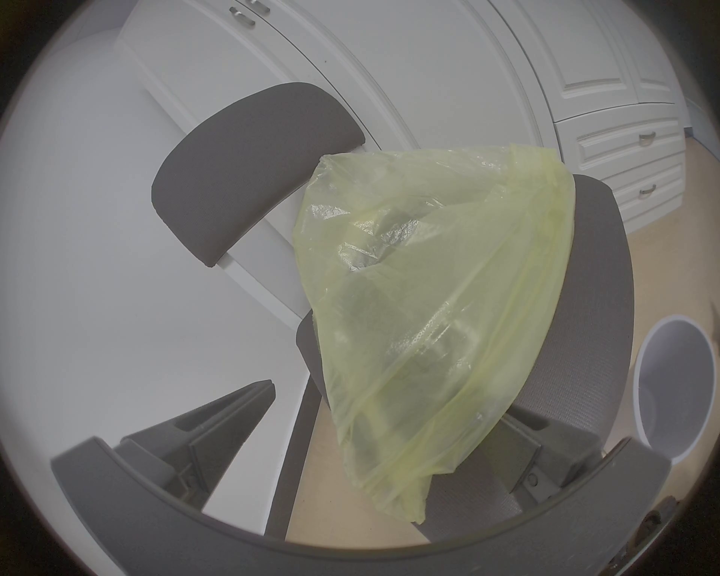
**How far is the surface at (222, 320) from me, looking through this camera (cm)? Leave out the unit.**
55.2

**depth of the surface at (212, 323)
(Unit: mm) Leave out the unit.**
520

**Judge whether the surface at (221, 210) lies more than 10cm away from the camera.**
Yes

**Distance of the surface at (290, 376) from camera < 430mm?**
No

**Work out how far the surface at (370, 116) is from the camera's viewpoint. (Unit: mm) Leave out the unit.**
327

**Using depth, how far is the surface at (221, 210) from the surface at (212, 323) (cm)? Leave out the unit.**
44.5

